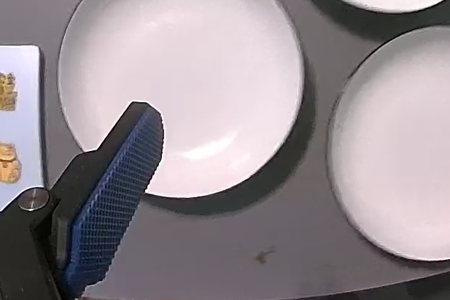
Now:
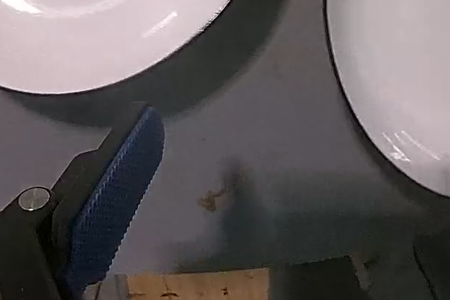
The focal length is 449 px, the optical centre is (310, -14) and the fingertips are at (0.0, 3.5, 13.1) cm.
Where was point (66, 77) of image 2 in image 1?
[178, 189]
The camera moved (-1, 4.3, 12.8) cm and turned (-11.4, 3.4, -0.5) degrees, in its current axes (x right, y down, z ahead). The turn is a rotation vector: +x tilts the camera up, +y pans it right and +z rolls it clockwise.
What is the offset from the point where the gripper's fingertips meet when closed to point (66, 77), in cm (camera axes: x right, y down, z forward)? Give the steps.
Same point in image 1: (178, 189)
Lens distortion: too large to triangulate
Depth ≈ 14.2 cm
Right of the camera ≈ -8.8 cm
Down from the camera ≈ 3.2 cm
Offset = (right, down, depth) - fingertips = (-8.8, 3.2, 14.2) - (0.0, 3.5, 13.1) = (-8.8, -0.3, 1.1) cm
If I closed now, would that point be between the fingertips? no
